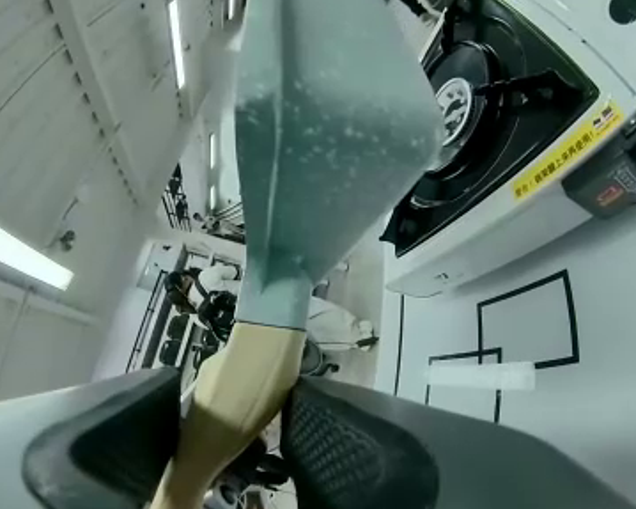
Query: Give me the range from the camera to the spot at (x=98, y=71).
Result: 154 cm.
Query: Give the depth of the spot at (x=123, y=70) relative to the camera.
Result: 212 cm.
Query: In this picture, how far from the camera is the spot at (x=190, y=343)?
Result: 292 cm.
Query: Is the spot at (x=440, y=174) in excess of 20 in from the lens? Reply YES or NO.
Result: NO.
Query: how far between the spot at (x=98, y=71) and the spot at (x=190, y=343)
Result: 314 cm.
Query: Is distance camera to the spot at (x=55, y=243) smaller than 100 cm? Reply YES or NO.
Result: NO.
